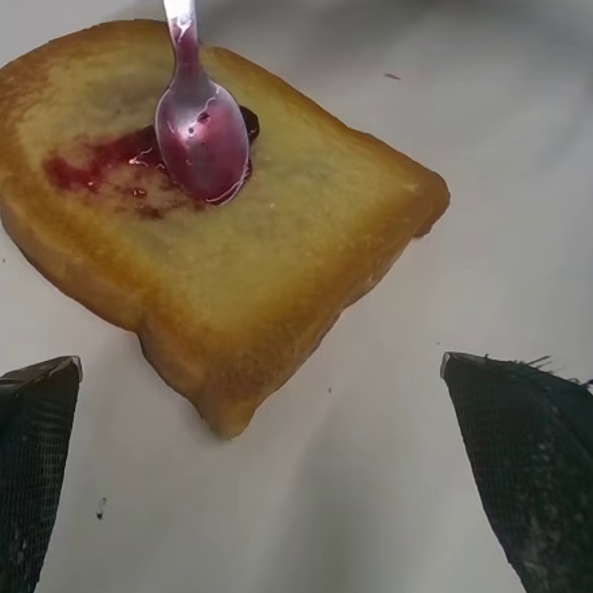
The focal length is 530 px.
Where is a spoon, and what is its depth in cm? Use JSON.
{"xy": [200, 128], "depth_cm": 14.1}
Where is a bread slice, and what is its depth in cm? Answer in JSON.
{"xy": [230, 291], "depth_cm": 13.4}
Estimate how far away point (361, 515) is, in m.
0.132
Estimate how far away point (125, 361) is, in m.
0.147
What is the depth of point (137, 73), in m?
0.175
